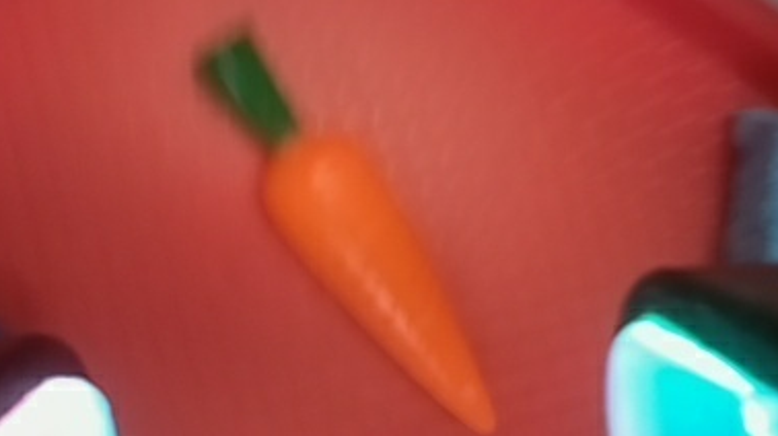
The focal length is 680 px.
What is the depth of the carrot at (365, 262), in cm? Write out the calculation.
Real size: about 11.5 cm
Opposite edges: (233, 41), (459, 418)
Size in the image = sqrt((459 - 233)^2 + (418 - 41)^2) = 440 px
Distance = focal length * real size / size in the image = 680 * 11.5 / 440 = 17.8 cm
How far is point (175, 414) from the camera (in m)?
0.181
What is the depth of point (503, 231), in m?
0.195
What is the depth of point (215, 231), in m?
0.184
